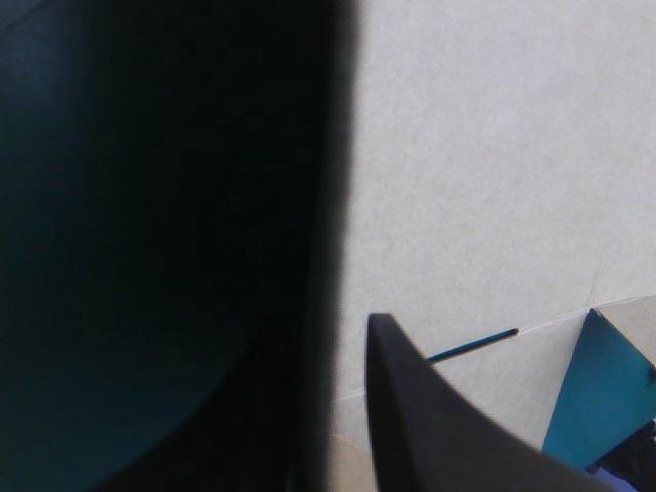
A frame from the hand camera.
I'd like to know which is nearer the camera: pixel (201, 399) or pixel (54, 75).
Answer: pixel (54, 75)
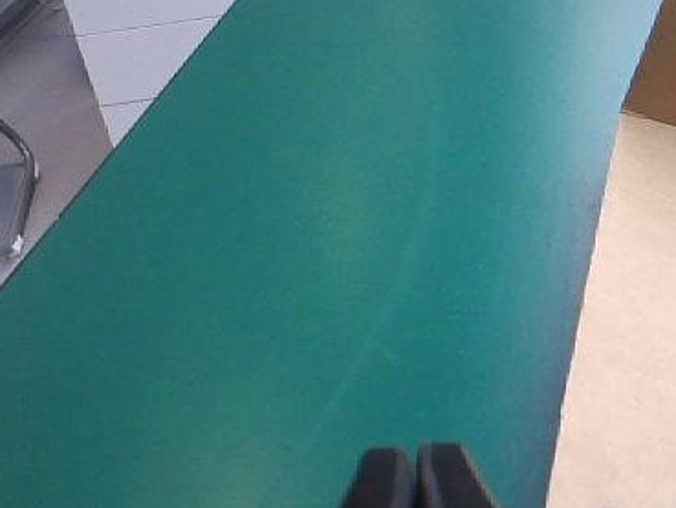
I'd like to know which is nearer the camera: pixel (369, 266) or pixel (110, 507).
Answer: pixel (110, 507)
